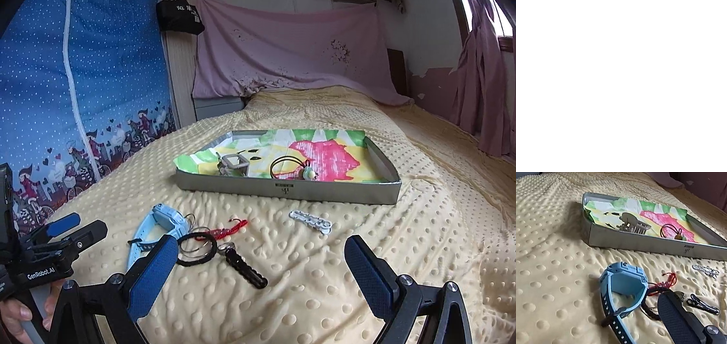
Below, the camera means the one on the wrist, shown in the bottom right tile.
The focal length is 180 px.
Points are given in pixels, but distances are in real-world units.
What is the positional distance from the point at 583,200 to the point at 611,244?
0.16m

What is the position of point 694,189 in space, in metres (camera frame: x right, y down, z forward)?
(0.806, -0.690, 1.656)

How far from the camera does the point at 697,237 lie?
451 mm

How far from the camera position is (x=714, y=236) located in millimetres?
441

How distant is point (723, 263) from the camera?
355mm

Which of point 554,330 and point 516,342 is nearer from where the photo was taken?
point 516,342

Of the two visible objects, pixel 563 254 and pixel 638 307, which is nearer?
pixel 638 307

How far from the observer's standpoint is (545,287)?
0.17 m

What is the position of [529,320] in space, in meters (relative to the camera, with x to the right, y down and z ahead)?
(-0.076, 0.056, 0.129)

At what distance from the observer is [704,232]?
47.8cm

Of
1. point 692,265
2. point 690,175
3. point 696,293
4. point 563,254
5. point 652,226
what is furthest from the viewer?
point 690,175

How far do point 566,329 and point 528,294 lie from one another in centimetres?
5.1

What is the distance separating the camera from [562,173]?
0.90m

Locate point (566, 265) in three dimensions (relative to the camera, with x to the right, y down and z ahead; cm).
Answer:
(-6.8, 1.0, 21.0)

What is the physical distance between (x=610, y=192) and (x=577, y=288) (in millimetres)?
551

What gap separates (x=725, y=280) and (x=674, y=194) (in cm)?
131.0

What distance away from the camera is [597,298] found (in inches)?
7.35

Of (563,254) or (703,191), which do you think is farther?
(703,191)

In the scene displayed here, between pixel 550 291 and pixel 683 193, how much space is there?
1.66 m

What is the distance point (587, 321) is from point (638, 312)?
66 millimetres

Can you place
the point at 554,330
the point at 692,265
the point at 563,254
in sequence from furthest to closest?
the point at 692,265, the point at 563,254, the point at 554,330

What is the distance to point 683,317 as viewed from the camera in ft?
0.28

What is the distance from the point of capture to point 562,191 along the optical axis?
49.5 cm
